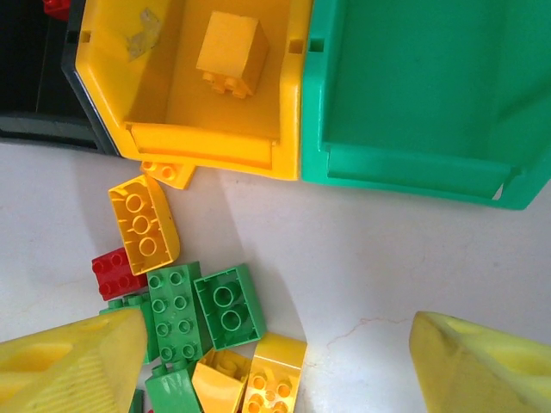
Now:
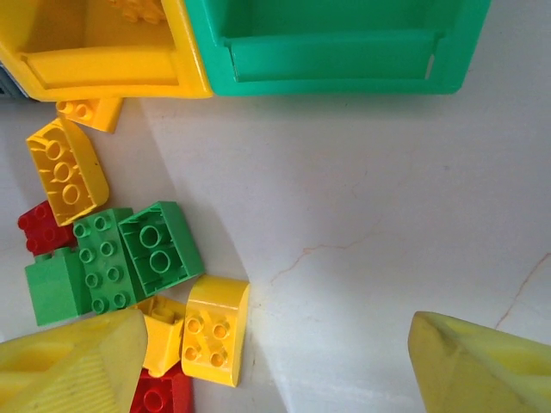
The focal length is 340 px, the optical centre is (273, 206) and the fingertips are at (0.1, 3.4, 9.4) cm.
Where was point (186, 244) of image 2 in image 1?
[255, 306]
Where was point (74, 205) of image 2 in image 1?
[150, 257]
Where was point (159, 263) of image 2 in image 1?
[229, 321]
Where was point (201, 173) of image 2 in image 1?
[270, 239]
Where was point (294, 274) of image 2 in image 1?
[349, 341]
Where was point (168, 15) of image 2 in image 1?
[283, 119]
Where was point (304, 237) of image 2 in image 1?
[361, 308]
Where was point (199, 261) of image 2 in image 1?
[262, 319]
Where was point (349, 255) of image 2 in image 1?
[402, 330]
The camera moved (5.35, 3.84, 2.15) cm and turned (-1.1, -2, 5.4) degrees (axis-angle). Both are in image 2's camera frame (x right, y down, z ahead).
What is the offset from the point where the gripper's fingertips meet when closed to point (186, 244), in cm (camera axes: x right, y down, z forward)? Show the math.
Same point in image 1: (255, 306)
Lens distortion: small
Corrected for the turn = (255, 306) rotated by (1.1, 2, -5.4) degrees = (276, 300)
Parallax in x = 276 - 186 = 90 px
Pixels from centre = 276 - 273 = 3 px
Depth = (focal length * move right - pixels from centre * move ahead) / parallax = (340 * 5.35 - 3 * 2.15) / 90 = (1819 - 6.45) / 90 = 1812.55 / 90 = 20.1 cm
Right of the camera = (x - centre x) * depth / focal length = (186 - 273) * 20.1 / 340 = -5.1 cm
Down from the camera = (y - centre y) * depth / focal length = (244 - 206) * 20.1 / 340 = 2.2 cm
Offset = (right, down, depth) - fingertips = (-5.1, 2.2, 20.1) - (0.1, 3.4, 9.4) = (-5.2, -1.2, 10.7) cm
Is that point where the fingertips would close? no
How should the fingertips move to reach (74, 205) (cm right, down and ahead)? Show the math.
Same point in image 1: (150, 257)
Lens distortion: small
Corrected for the turn = (150, 257) rotated by (1.1, 2, -5.4) degrees = (169, 260)
Parallax in x = 169 - 74 = 95 px
Pixels from centre = 169 - 273 = -104 px
Depth = (focal length * move right - pixels from centre * move ahead) / parallax = (340 * 5.35 - (-104) * 2.15) / 95 = (1819 - (-223.6)) / 95 = 2042.6 / 95 = 21.5 cm
Right of the camera ≈ -12.8 cm
Down from the camera ≈ -0.1 cm
Offset = (right, down, depth) - fingertips = (-12.8, -0.1, 21.5) - (0.1, 3.4, 9.4) = (-12.9, -3.5, 12.1) cm
Is that point where the fingertips would close? no
